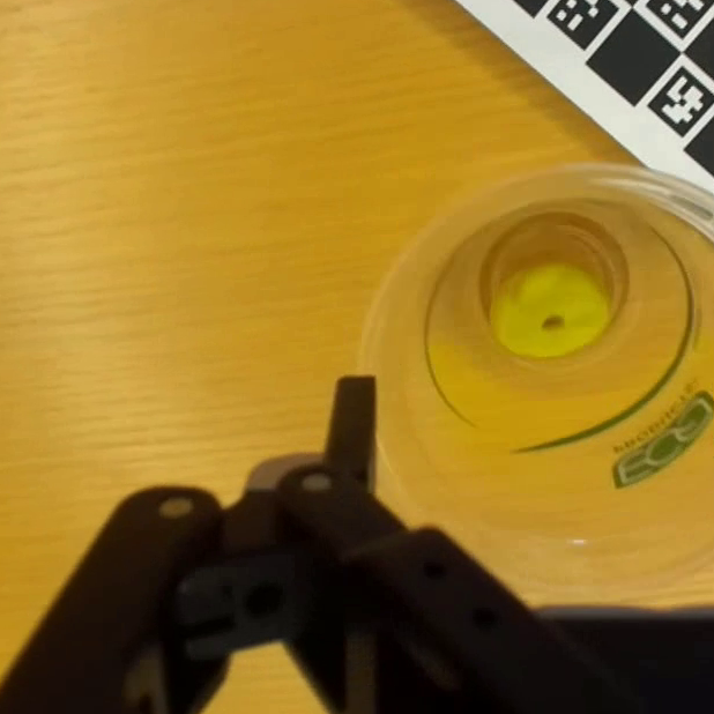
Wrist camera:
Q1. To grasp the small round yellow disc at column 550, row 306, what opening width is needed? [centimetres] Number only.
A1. 4.0

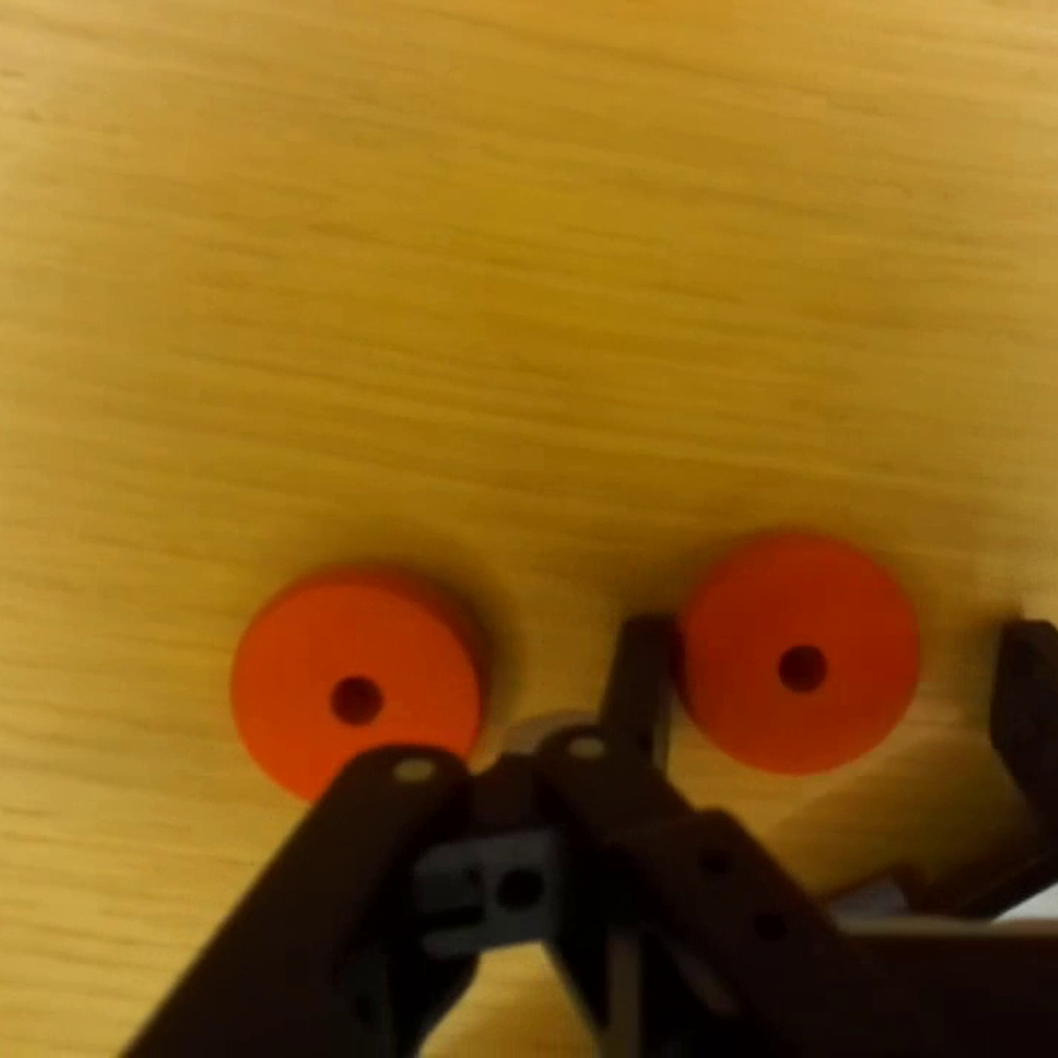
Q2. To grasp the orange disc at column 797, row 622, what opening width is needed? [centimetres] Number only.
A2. 3.3

